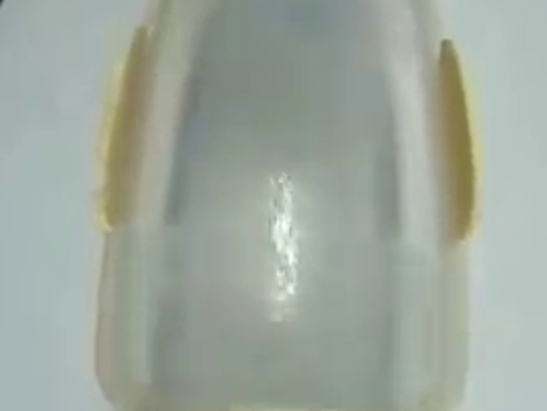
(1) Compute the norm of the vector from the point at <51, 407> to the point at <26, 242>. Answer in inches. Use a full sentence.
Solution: The estimated distance from the point at <26, 242> to the point at <51, 407> is 3 in.
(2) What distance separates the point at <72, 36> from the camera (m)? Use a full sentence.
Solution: The distance from the camera to the point at <72, 36> is 0.25 m.
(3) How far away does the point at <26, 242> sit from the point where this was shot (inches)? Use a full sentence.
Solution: The distance between the lens and the point at <26, 242> is 8 in.
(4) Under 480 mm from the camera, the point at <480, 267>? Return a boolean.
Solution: True
